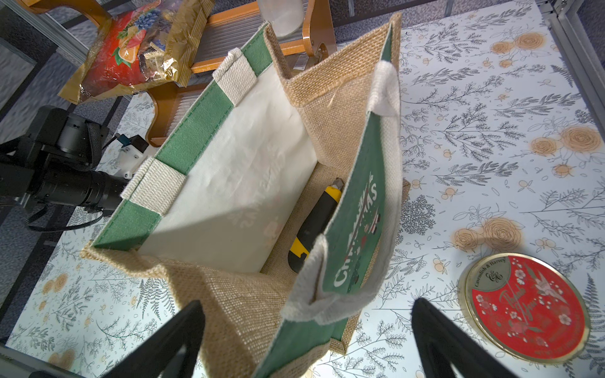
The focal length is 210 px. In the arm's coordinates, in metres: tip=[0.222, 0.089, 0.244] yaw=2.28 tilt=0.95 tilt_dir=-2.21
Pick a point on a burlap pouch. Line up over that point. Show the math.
Burlap pouch: pixel (259, 341)
Spot straight below the gripper: (306, 311)
Gap right in the image ≈ -0.042 m
Gap up in the image ≈ -0.018 m
Image right, in the arm's axes = (cos(yaw), sin(yaw)) = (cos(2.28), sin(2.28)) = (-0.651, 0.759)
Image up, in the arm's axes = (-sin(yaw), cos(yaw)) = (-0.759, -0.651)
Move = gap right · image right + gap up · image up = -0.042 · (-0.651, 0.759) + (-0.018) · (-0.759, -0.651) = (0.041, -0.020) m
Target = tip + move = (0.222, 0.089) + (0.041, -0.020) = (0.263, 0.069) m
Distance to move = √(0.041² + (-0.020)²) = 0.046 m
Lined up to begin with (within 0.02 m)? 0.046 ≥ 0.02, so no
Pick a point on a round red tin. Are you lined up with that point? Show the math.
Round red tin: pixel (521, 303)
Spot straight below the gripper: (306, 311)
Gap right in the image ≈ 0.177 m
Gap up in the image ≈ 0.002 m
Image right, in the arm's axes = (cos(yaw), sin(yaw)) = (cos(2.28), sin(2.28)) = (-0.651, 0.759)
Image up, in the arm's axes = (-sin(yaw), cos(yaw)) = (-0.759, -0.651)
Move = gap right · image right + gap up · image up = 0.177 · (-0.651, 0.759) + 0.002 · (-0.759, -0.651) = (-0.117, 0.133) m
Target = tip + move = (0.222, 0.089) + (-0.117, 0.133) = (0.105, 0.222) m
Distance to move = √((-0.117)² + 0.133²) = 0.177 m
Lined up (within 0.02 m)? 0.177 ≥ 0.02, so no
